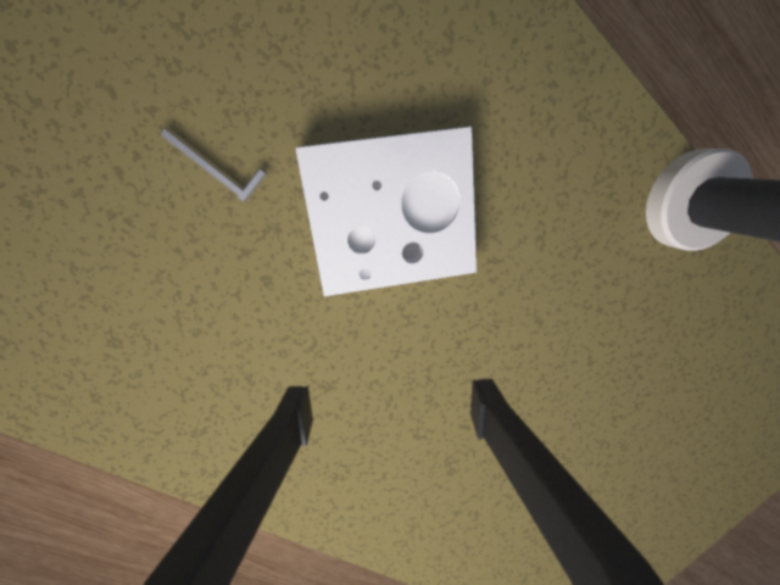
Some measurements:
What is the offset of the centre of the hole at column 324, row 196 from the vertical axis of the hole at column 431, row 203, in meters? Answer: 0.083 m
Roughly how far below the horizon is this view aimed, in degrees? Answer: 69 degrees
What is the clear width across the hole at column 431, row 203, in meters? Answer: 0.048 m
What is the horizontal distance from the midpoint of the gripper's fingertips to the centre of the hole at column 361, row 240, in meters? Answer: 0.046 m
